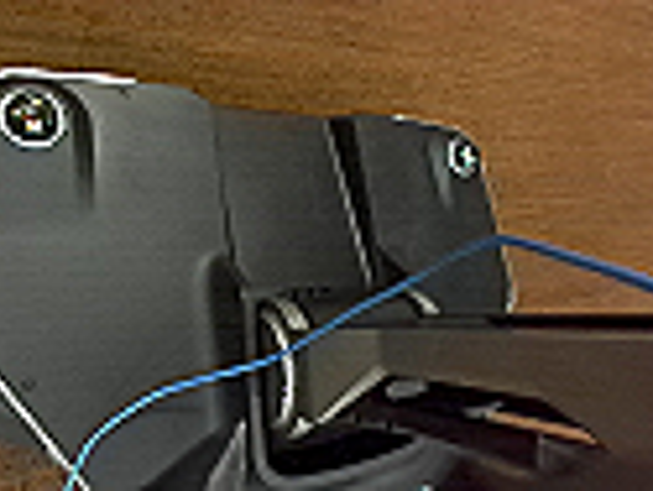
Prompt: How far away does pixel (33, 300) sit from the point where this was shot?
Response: 39.0 centimetres.

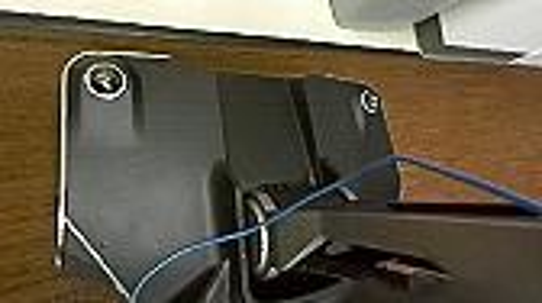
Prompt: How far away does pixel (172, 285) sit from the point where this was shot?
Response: 40.8 centimetres.

